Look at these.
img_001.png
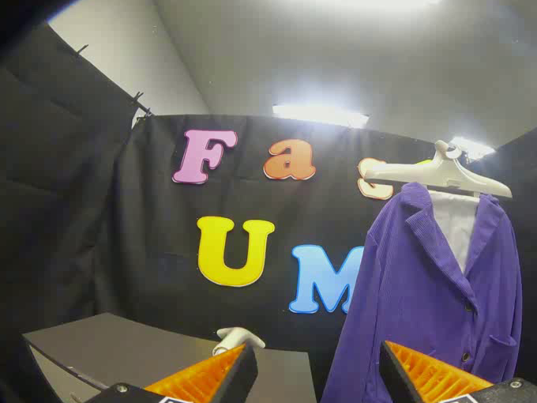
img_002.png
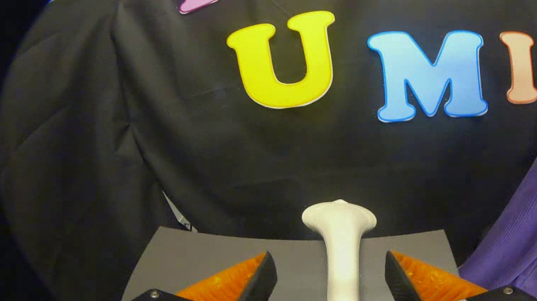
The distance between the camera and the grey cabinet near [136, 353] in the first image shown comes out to 0.352 m.
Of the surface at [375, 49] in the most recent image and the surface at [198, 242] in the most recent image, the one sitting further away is the surface at [375, 49] in the most recent image.
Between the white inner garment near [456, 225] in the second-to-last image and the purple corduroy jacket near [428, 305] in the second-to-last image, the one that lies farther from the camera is the white inner garment.
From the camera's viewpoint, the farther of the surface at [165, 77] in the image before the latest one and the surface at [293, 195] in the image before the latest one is the surface at [165, 77] in the image before the latest one.
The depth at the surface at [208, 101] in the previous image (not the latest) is 3.061 m.
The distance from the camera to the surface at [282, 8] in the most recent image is 0.563 m.
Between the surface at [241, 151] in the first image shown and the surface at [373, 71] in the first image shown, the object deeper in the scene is the surface at [373, 71] in the first image shown.
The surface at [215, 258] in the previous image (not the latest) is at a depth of 0.994 m.
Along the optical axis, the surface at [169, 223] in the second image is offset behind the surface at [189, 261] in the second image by 0.532 m.
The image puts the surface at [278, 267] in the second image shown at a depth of 0.290 m.
